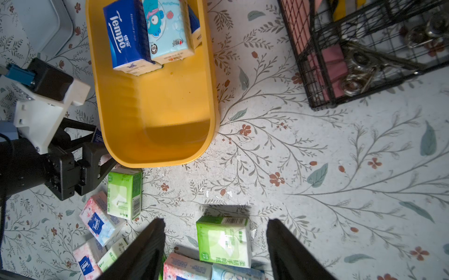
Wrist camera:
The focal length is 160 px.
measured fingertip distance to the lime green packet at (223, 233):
14.0 cm
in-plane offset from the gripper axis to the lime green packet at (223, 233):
right: 0.7 cm and down: 11.8 cm
